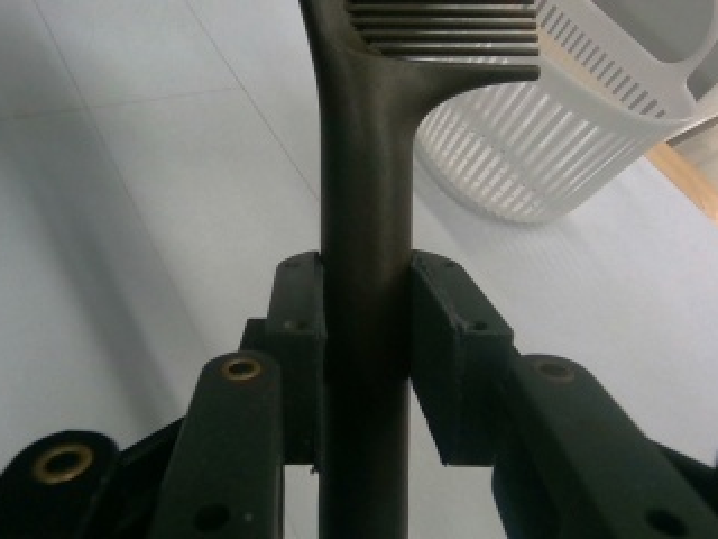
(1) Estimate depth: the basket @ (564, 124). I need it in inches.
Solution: 9.8 in
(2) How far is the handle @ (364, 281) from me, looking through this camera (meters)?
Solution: 0.087 m
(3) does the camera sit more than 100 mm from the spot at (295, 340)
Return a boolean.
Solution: false
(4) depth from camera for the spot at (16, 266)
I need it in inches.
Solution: 7.5 in
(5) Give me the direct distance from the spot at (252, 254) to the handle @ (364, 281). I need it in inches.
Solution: 6.2 in
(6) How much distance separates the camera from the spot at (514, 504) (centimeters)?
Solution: 6.8 cm
